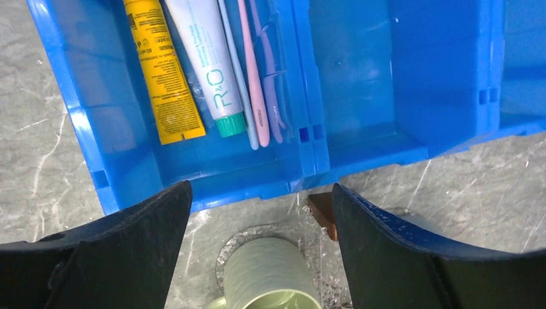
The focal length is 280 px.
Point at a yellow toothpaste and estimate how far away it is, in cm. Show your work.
Location: (179, 121)
Opposite edges: (143, 73), (179, 63)
Size in pixels = sqrt((179 - 143)^2 + (73 - 63)^2) = 37 px
Real size: about 3.4 cm
Depth = focal length * real size / size in pixels = 280 * 3.4 / 37 = 25.7 cm
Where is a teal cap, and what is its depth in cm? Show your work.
Location: (232, 125)
Opposite edges: (218, 129), (245, 121)
Size in pixels = sqrt((245 - 218)^2 + (129 - 121)^2) = 28 px
Real size: about 2.7 cm
Depth = focal length * real size / size in pixels = 280 * 2.7 / 28 = 27.0 cm
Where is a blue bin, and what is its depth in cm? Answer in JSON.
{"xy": [389, 76], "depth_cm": 32.0}
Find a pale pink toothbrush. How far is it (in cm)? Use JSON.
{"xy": [255, 85], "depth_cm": 28.2}
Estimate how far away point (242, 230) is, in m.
0.332
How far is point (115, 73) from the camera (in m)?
0.234
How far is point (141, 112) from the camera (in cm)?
27.7
